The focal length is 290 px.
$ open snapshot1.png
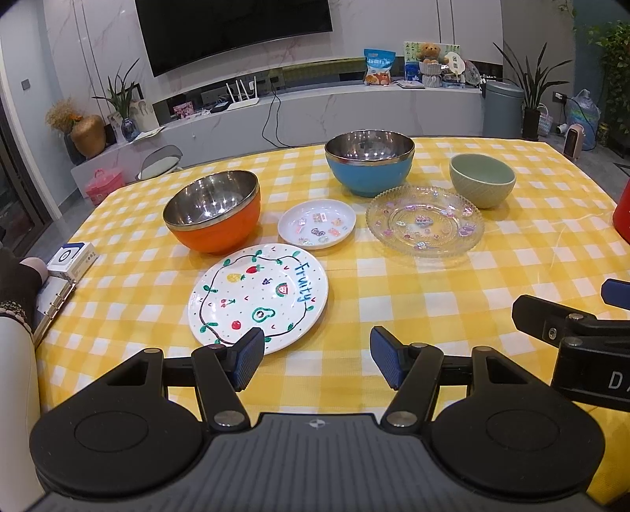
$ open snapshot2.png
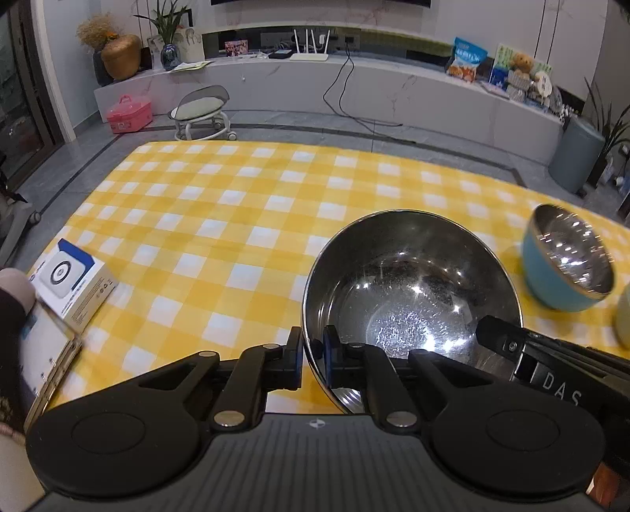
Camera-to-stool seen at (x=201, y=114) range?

The stool seen at (x=201, y=114) sits about 112.9 cm away.

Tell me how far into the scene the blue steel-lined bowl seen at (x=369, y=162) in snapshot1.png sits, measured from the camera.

About 34.6 cm.

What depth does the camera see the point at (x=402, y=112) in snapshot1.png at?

About 153.5 cm from the camera.

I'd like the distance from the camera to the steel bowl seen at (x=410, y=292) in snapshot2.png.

About 19.3 cm.

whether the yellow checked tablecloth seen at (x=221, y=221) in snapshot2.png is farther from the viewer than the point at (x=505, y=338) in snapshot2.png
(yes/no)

Yes

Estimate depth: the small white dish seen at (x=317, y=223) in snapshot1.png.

I'd say 37.7 cm.

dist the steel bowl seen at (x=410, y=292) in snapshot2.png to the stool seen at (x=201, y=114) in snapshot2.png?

Around 129.4 cm, point to point.

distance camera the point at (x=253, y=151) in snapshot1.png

Estimated at 173.8 cm.

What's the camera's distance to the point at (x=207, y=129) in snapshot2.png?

Close to 129.2 cm.

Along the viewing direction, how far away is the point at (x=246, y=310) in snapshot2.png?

The depth is 25.0 cm.

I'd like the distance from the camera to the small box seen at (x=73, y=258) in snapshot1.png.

The camera is 37.5 cm from the small box seen at (x=73, y=258) in snapshot1.png.

